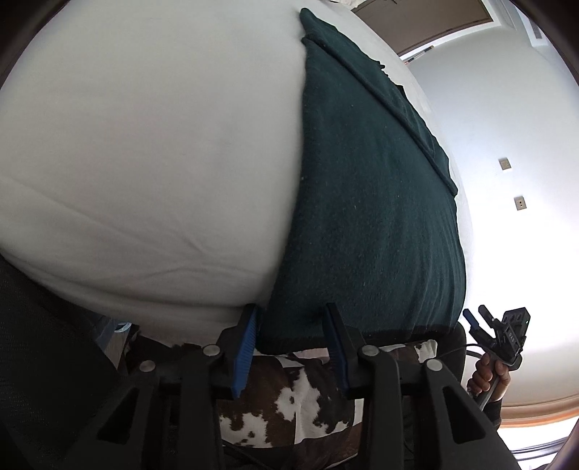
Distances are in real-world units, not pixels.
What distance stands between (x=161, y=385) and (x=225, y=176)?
9.3cm

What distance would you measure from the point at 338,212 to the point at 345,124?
91 millimetres

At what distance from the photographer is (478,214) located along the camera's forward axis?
114.8 cm

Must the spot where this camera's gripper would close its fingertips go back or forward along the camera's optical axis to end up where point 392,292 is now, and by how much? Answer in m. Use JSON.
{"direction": "forward", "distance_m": 0.037}

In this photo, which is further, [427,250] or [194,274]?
[427,250]

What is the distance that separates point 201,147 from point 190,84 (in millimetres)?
47

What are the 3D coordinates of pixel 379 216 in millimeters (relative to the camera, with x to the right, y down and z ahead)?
(72, -26, 165)

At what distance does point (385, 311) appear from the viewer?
0.163m

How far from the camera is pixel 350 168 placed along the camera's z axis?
15.4 cm

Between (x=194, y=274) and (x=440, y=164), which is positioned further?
(x=440, y=164)

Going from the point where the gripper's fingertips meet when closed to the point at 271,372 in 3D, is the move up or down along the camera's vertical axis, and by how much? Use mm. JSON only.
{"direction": "down", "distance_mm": 73}

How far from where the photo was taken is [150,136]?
0.249 feet

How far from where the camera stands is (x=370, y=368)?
0.220ft

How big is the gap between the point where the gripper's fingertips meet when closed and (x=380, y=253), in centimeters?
8.1

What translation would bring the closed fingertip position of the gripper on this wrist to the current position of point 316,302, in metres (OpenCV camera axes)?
(0.015, -0.004, -0.006)

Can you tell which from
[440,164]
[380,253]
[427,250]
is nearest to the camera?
[380,253]

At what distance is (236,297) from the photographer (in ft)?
0.363

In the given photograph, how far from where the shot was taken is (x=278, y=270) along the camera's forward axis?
11.6cm

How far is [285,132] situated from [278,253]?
0.078 metres

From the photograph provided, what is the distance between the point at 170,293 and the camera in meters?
0.093

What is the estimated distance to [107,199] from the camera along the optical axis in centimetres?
6.4

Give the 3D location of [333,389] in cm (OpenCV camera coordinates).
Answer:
(4.4, 14.3, 19.0)

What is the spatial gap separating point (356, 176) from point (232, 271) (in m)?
0.115

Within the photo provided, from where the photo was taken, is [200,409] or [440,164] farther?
[440,164]

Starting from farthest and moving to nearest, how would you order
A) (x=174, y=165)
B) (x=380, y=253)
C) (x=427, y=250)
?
(x=427, y=250), (x=380, y=253), (x=174, y=165)

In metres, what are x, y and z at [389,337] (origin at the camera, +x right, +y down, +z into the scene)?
(0.090, 0.080, 0.173)

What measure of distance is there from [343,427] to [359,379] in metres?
0.177
